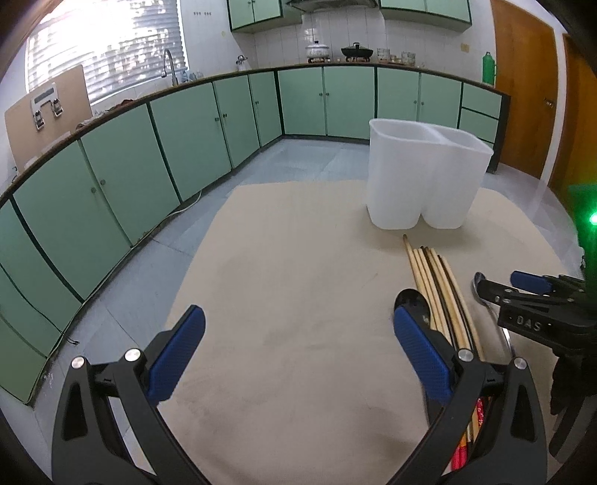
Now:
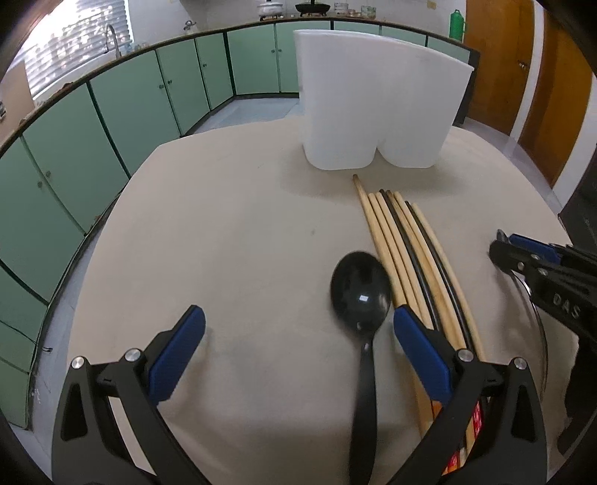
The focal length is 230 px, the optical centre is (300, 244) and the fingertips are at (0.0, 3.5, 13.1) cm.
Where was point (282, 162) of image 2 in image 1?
[349, 220]
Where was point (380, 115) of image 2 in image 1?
[426, 193]
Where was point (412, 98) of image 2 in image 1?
[448, 180]
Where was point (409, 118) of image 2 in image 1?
[445, 193]
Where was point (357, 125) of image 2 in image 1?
[410, 201]
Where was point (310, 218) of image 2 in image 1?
[374, 265]
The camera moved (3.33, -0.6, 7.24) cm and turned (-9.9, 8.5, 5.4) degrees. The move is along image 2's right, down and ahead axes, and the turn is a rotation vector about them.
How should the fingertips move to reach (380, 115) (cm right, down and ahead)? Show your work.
Same point in image 1: (426, 193)
Lens distortion: too large to triangulate
Depth: about 14.7 cm
Right of the camera: about 6.1 cm
Down from the camera: about -9.8 cm
From the fingertips = (right, down, depth) - fingertips = (6.1, -9.8, 14.7) - (0.0, 3.5, 13.1) = (6.1, -13.3, 1.6) cm
If I closed now, would that point be between the fingertips? no
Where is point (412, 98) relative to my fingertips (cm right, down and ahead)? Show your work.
Same point in image 1: (448, 180)
Lens distortion: too large to triangulate
Depth: about 13.7 cm
Right of the camera: about 8.8 cm
Down from the camera: about -11.4 cm
From the fingertips = (right, down, depth) - fingertips = (8.8, -11.4, 13.7) - (0.0, 3.5, 13.1) = (8.8, -14.9, 0.6) cm
If I closed now, would that point be between the fingertips? no
